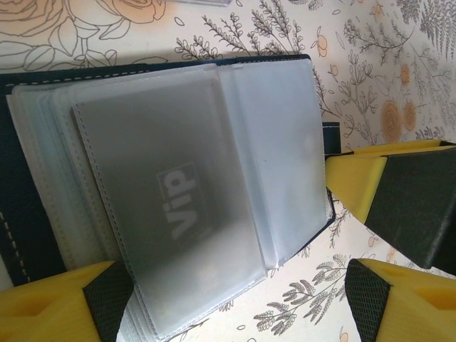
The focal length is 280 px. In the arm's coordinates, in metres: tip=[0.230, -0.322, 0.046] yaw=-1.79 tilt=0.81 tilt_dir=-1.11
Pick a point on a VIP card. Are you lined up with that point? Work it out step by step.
VIP card: pixel (179, 206)
Going straight down, the gripper lands at: (205, 260)
Gap right in the picture ≈ -0.012 m
Gap up in the picture ≈ 0.022 m
Picture right, in the arm's axes = (cos(yaw), sin(yaw)) = (cos(-1.79), sin(-1.79)) = (-0.217, -0.976)
Picture up, in the arm's axes = (-sin(yaw), cos(yaw)) = (0.976, -0.217)
Move = gap right * picture right + gap up * picture up = -0.012 * (-0.217, -0.976) + 0.022 * (0.976, -0.217) = (0.024, 0.007) m
Target = tip + move = (0.230, -0.322) + (0.024, 0.007) = (0.254, -0.315) m
Distance to move = sqrt(0.024^2 + 0.007^2) = 0.025 m
Lined up (within 0.02 m)? 0.025 >= 0.02, so no
